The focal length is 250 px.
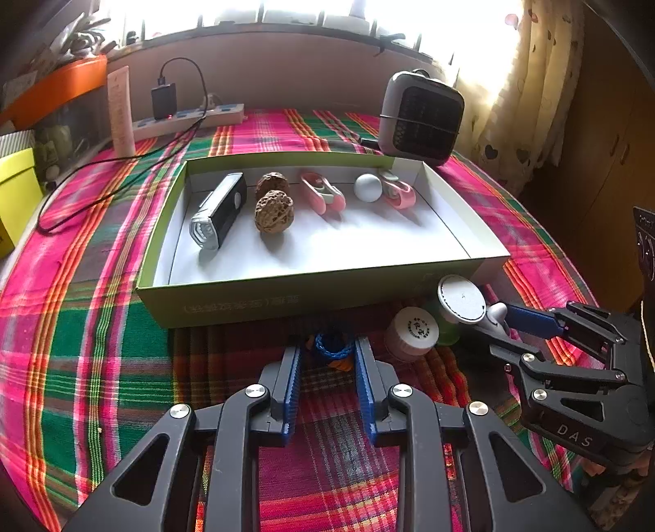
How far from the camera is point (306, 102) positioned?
0.497 metres

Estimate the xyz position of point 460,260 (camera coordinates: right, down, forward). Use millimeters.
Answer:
(80, -10, 138)

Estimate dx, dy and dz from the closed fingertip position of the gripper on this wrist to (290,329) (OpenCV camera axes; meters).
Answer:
(-0.020, -0.007, 0.006)

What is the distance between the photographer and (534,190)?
731 millimetres

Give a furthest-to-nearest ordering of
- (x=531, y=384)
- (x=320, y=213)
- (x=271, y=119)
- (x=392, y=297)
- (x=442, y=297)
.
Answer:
1. (x=271, y=119)
2. (x=320, y=213)
3. (x=392, y=297)
4. (x=442, y=297)
5. (x=531, y=384)

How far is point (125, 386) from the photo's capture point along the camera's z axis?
0.095m

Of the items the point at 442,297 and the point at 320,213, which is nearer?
the point at 442,297

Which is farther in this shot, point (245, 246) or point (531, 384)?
point (245, 246)

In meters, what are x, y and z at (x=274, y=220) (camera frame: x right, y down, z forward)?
(-0.036, -0.039, 0.164)

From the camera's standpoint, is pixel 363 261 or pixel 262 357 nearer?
pixel 262 357

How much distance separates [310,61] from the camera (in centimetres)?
42.3

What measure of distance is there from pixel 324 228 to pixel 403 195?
83mm

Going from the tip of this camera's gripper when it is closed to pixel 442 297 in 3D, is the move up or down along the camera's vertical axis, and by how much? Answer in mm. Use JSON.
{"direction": "up", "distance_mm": 24}

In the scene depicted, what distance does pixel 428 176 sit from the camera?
0.238 meters

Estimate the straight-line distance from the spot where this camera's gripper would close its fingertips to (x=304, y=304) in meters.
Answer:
0.024

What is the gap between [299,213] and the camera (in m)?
0.201

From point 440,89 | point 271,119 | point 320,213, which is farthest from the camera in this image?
point 271,119

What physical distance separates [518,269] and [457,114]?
227mm

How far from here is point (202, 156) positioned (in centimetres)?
26.0

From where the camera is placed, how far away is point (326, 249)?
7.05 inches

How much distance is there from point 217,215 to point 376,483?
0.589ft

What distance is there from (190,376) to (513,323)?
21.0cm

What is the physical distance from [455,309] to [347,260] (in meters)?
0.081

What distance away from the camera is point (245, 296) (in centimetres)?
11.5

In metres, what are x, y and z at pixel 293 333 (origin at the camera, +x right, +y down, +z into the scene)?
(-0.019, 0.030, 0.135)

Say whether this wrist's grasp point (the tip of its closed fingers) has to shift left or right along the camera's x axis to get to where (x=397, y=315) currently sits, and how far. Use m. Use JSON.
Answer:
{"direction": "right", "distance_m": 0.037}

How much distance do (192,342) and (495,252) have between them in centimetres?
22.1
